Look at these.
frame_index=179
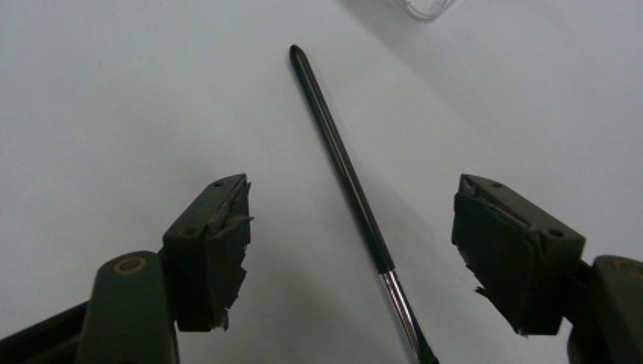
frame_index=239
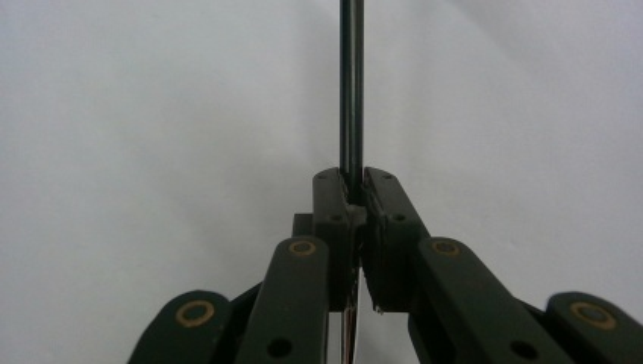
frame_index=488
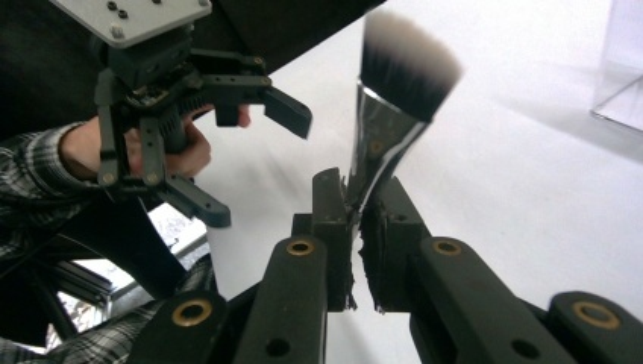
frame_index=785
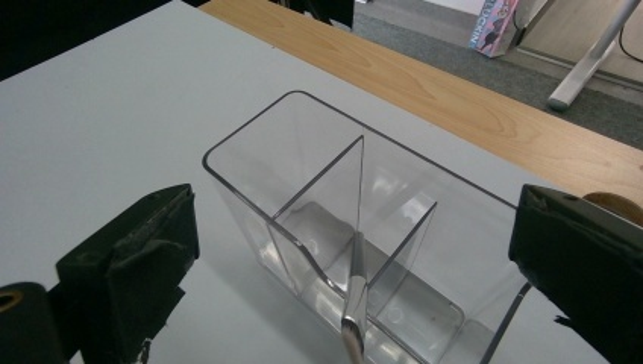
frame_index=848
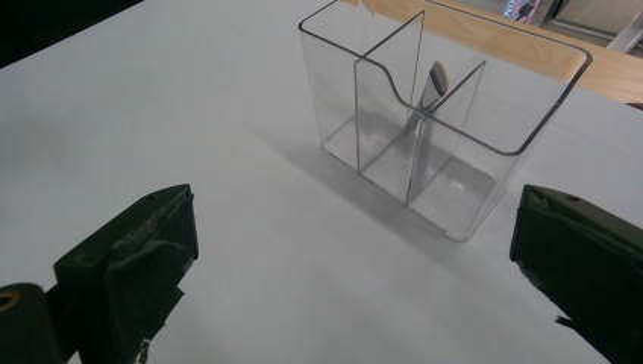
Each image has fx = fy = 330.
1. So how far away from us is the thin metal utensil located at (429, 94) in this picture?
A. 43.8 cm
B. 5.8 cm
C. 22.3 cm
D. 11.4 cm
C
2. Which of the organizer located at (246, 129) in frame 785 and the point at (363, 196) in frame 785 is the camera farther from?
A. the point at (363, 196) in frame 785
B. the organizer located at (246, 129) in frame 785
A
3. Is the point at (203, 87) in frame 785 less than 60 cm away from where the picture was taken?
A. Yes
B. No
A
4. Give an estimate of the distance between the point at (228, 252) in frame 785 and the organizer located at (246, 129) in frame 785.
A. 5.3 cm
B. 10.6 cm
B
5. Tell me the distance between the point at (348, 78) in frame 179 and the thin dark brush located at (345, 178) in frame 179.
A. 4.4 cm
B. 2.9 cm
A
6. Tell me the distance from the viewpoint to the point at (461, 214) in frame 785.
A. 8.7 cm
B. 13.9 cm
B
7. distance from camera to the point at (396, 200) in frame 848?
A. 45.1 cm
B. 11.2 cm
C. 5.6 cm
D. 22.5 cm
D
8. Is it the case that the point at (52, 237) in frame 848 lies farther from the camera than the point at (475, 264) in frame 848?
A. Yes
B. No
A
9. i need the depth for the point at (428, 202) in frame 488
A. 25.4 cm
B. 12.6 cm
A
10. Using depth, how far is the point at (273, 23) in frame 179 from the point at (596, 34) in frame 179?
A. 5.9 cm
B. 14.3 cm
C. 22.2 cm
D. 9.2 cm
B
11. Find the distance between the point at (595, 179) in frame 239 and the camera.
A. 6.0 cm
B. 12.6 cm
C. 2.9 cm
B
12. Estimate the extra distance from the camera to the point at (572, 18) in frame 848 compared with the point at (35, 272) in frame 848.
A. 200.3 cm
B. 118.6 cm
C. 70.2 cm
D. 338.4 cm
B
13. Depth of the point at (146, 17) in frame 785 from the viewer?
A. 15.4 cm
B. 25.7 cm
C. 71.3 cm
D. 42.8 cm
D
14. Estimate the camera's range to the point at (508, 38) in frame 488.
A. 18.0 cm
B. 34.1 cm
B
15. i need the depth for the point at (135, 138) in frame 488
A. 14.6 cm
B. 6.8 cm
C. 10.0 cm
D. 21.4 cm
D
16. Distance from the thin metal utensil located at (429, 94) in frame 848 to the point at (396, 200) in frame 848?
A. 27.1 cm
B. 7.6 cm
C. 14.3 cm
B
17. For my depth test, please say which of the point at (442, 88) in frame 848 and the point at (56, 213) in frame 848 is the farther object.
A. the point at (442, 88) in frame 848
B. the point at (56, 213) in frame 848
B
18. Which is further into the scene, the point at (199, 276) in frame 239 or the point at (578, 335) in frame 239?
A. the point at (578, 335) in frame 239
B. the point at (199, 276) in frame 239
B
